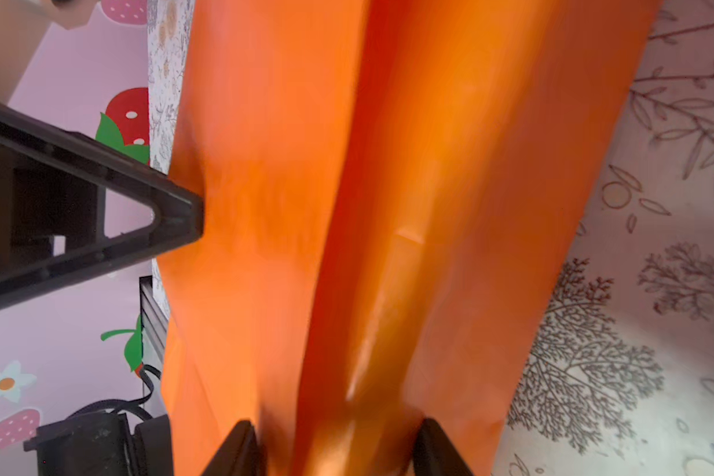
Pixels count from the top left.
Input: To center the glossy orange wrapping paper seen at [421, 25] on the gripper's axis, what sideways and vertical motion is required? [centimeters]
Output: Right by 1.4cm, up by 8.6cm.
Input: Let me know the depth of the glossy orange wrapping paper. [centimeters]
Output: Around 6.1cm.
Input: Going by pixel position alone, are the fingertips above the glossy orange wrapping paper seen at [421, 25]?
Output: No.
